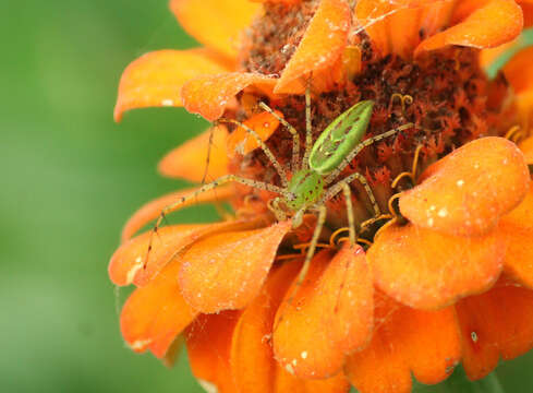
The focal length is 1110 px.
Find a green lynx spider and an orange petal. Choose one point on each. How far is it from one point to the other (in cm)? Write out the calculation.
Green lynx spider: pixel (311, 170), depth ≈ 15.0 cm
Orange petal: pixel (160, 250), depth ≈ 14.0 cm
Offset in the image plane ≈ 2.2 cm
Depth offset = 15.0 - 14.0 = 1.0 cm
Distance = √(offset in the image plane² + depth offset²) = √(2.2² + 1.0²) = 2.4 cm
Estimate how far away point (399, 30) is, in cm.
14.1
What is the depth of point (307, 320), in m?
0.13
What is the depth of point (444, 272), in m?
0.12
